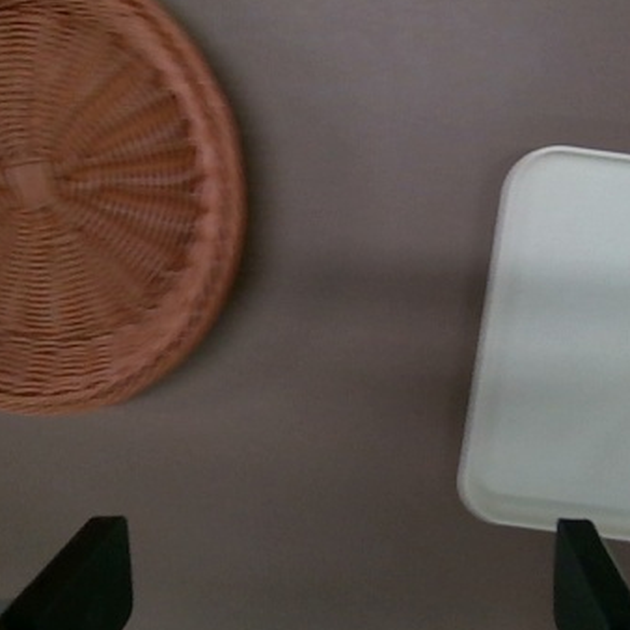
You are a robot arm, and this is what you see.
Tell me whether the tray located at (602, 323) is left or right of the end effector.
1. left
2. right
2
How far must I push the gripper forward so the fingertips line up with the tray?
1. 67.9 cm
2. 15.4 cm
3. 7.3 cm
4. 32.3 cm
4
